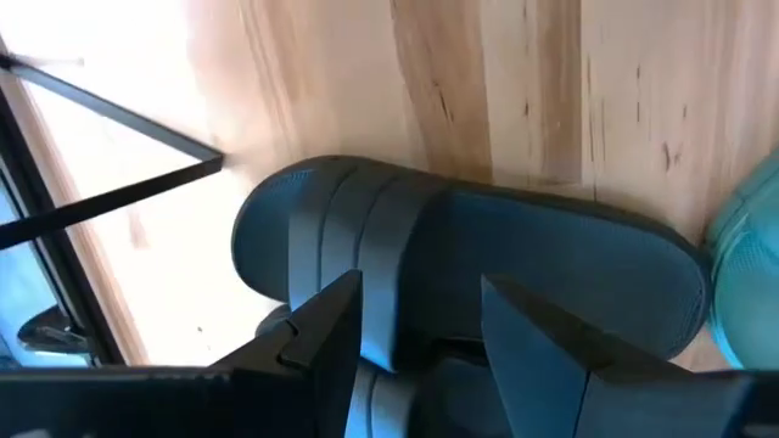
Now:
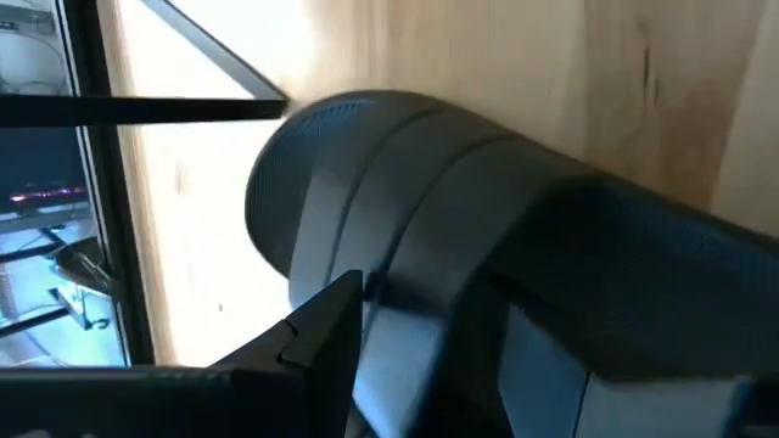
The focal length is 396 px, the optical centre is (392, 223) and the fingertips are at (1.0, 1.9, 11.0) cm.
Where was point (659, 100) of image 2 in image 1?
[453, 120]
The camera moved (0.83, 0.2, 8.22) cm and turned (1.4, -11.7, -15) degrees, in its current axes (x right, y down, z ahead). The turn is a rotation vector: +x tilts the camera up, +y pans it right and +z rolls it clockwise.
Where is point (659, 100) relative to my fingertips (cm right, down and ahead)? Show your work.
Match in image 1: (453, 120)
Lens distortion: small
Without the rotation = (453, 120) rotated by (-1.4, 11.7, 15) degrees = (564, 155)
Disparity in x = 564 - 659 = -95 px
Pixels from centre = 564 - 392 = 172 px
Depth = (focal length * move right - pixels from centre * move ahead) / disparity = (396 * 0.83 - 172 * 8.22) / (-95) = (328.68 - 1413.84) / (-95) = -1085.16 / (-95) = 11.4 cm
Right of the camera = (x - centre x) * depth / focal length = (659 - 392) * 11.4 / 396 = 7.7 cm
Down from the camera = (y - centre y) * depth / focal length = (100 - 223) * 11.4 / 396 = -3.5 cm
Offset = (right, down, depth) - fingertips = (7.7, -3.5, 11.4) - (1.0, 1.9, 11.0) = (6.7, -5.4, 0.4) cm
Between the fingers? no
